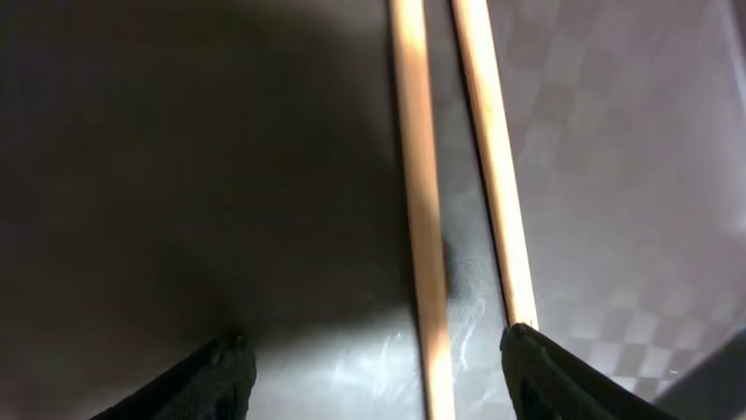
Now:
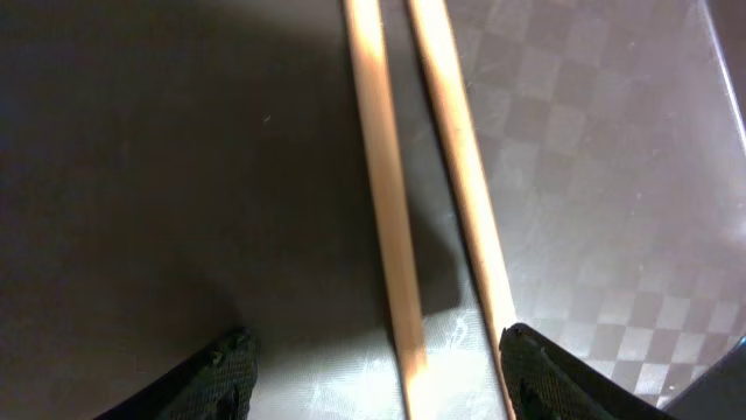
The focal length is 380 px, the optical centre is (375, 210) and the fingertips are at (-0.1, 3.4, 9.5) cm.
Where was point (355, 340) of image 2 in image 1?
[380, 315]
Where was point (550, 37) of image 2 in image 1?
[576, 29]
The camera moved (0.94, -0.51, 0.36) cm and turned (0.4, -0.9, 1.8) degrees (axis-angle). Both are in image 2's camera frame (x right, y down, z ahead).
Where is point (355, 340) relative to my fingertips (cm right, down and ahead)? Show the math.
Match in image 1: (380, 315)
Lens distortion: small
With the camera's turn undone = (380, 315) rotated by (-0.4, 0.9, -1.8) degrees = (389, 318)
Parallax in x = 389 - 355 = 34 px
Pixels from centre = 389 - 375 = 14 px
Depth = (focal length × move right - pixels from centre × move ahead) / parallax = (380 × 0.94 - 14 × 0.36) / 34 = (357.2 - 5.04) / 34 = 352.16 / 34 = 10.4 cm
Right of the camera = (x - centre x) × depth / focal length = (355 - 375) × 10.4 / 380 = -0.5 cm
Down from the camera = (y - centre y) × depth / focal length = (340 - 210) × 10.4 / 380 = 3.6 cm
Offset = (right, down, depth) - fingertips = (-0.5, 3.6, 10.4) - (-0.1, 3.4, 9.5) = (-0.4, 0.2, 0.9) cm
Between the fingers? maybe
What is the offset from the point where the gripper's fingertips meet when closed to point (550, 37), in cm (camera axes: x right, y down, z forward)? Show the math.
Match in image 1: (576, 29)
Lens distortion: small
With the camera's turn undone = (576, 29) rotated by (-0.4, 0.9, -1.8) degrees = (577, 24)
Parallax in x = 577 - 550 = 27 px
Pixels from centre = 577 - 375 = 202 px
Depth = (focal length × move right - pixels from centre × move ahead) / parallax = (380 × 0.94 - 202 × 0.36) / 27 = (357.2 - 72.72) / 27 = 284.48 / 27 = 10.5 cm
Right of the camera = (x - centre x) × depth / focal length = (550 - 375) × 10.5 / 380 = 4.8 cm
Down from the camera = (y - centre y) × depth / focal length = (37 - 210) × 10.5 / 380 = -4.8 cm
Offset = (right, down, depth) - fingertips = (4.8, -4.8, 10.5) - (-0.1, 3.4, 9.5) = (4.9, -8.2, 1.0) cm
Between the fingers? no
